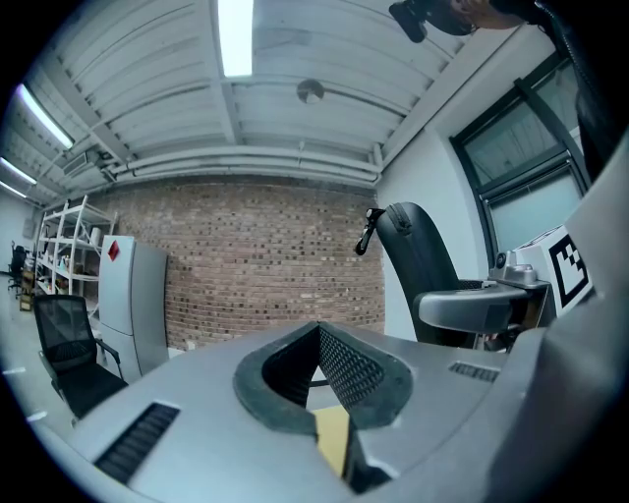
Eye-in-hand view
**Quick one: depth of the surface at (358,257)? Round it.**
1.8 m

**What's the camera's distance to the surface at (395,145)? Round it.**
1.3 m

**Compared to the surface at (330,161), how much farther from the lens is the surface at (310,193)? Round it.**
0.3 m

**Quick one: depth of the surface at (332,180)? Round it.**
1.8 m

**Tell me the distance from the viewpoint to the surface at (338,249). Round it.**
1.7 m

**From the camera, how far is the surface at (197,233)? Round it.**
1.4 m

**how far is it the surface at (197,233) to the surface at (330,161)
Round it.**
1.7 m

